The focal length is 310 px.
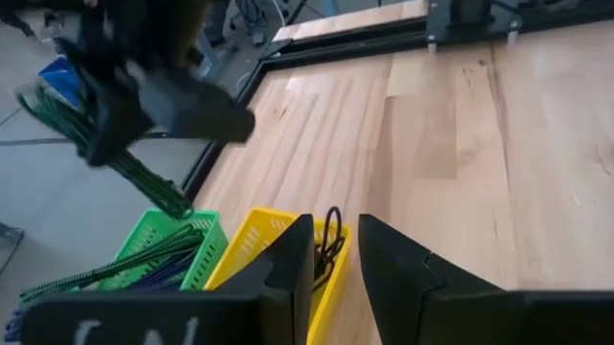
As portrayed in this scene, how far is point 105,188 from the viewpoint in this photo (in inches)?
84.20

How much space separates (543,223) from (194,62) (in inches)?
12.25

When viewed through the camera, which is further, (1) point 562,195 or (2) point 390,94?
(2) point 390,94

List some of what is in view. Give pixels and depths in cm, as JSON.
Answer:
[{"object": "green basket", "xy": [157, 252], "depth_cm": 32.3}, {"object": "yellow basket", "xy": [250, 244], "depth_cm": 31.7}]

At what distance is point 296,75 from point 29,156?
342.1cm

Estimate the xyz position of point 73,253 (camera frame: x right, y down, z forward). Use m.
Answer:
(-1.357, 0.472, 1.803)

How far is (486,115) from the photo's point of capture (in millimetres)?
371

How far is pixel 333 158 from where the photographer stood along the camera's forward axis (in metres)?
0.412

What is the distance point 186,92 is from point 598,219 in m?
0.331

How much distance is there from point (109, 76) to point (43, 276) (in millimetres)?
2169

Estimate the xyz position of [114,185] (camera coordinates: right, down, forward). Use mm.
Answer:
(-1312, 86, 2131)

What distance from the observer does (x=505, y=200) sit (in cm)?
29.7

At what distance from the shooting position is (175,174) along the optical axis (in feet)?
6.533

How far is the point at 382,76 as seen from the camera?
49.0cm

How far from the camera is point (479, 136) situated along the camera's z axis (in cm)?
35.5

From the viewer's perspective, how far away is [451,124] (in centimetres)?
38.2

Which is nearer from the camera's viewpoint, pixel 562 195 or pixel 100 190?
pixel 562 195

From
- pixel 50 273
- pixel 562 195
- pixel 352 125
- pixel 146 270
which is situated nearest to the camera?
pixel 562 195
